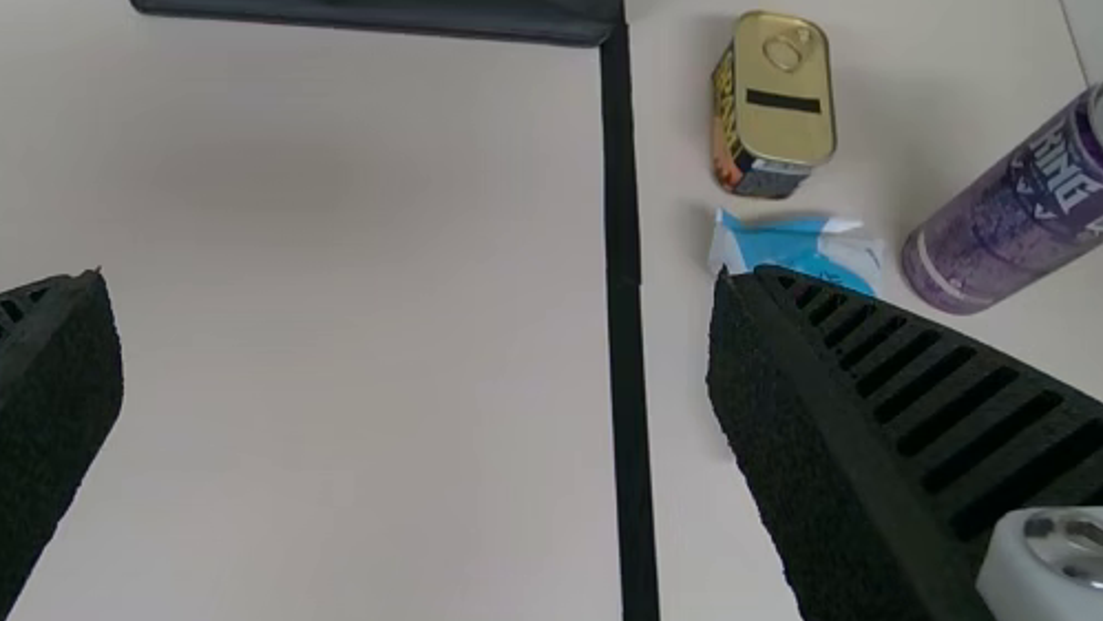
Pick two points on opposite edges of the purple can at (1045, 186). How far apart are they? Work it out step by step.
Actual size: about 5.7 cm
Opposite edges: (1021, 144), (1083, 253)
Apparent size = sqrt((1083 - 1021)^2 + (253 - 144)^2) = 125 px
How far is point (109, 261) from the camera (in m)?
0.456
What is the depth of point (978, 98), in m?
0.545
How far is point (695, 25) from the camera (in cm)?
55.2
